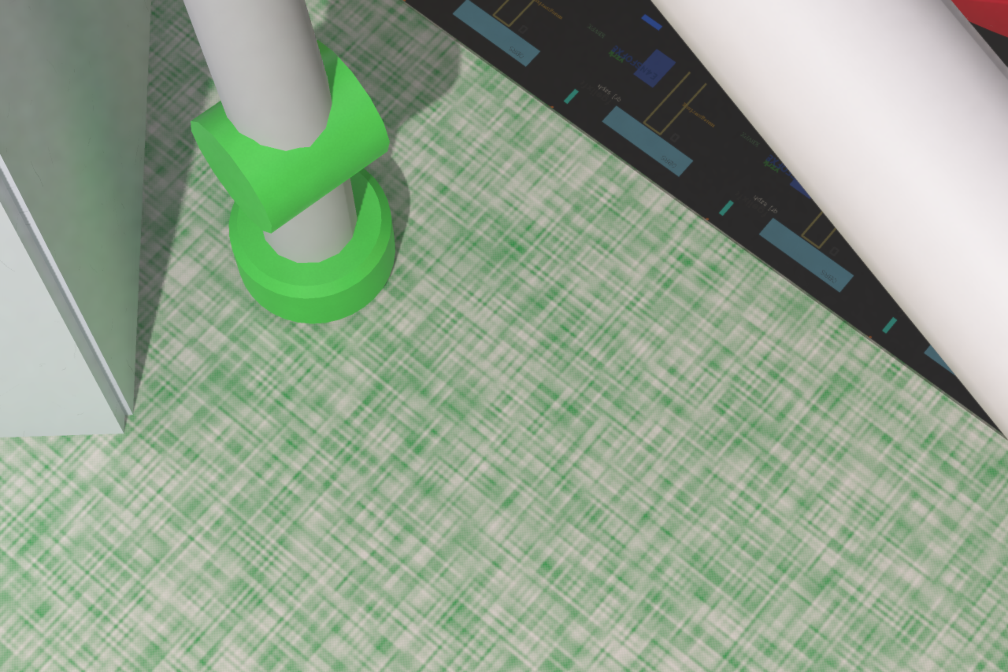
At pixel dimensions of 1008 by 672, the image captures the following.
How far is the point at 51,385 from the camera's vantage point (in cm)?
80.9

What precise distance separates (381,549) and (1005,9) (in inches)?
12.96

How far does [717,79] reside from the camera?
14.52 inches

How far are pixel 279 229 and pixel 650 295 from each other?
0.167 meters

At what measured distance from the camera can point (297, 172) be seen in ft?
2.529

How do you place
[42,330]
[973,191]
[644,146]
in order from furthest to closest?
1. [644,146]
2. [42,330]
3. [973,191]

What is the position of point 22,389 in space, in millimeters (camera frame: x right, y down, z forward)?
(-193, 22, 813)

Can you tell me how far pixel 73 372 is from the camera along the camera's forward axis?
0.798 meters

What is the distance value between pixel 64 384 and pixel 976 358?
20.76 inches

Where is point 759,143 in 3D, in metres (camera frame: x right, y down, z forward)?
(0.201, -0.151, 1.597)

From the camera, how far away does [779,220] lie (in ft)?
5.155

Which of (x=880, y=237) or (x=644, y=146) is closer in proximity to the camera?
(x=880, y=237)

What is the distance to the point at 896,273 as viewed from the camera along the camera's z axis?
35.3 centimetres

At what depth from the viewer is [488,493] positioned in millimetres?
851

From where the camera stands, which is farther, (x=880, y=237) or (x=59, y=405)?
(x=59, y=405)

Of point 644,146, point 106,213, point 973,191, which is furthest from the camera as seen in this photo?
point 644,146

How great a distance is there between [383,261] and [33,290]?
0.183m

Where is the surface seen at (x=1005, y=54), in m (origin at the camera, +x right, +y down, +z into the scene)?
(0.401, -0.225, 1.626)

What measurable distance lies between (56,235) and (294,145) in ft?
0.318

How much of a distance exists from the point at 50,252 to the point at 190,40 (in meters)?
0.246

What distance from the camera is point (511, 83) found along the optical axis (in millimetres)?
927

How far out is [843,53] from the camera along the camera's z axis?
1.133 feet

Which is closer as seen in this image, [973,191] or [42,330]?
[973,191]
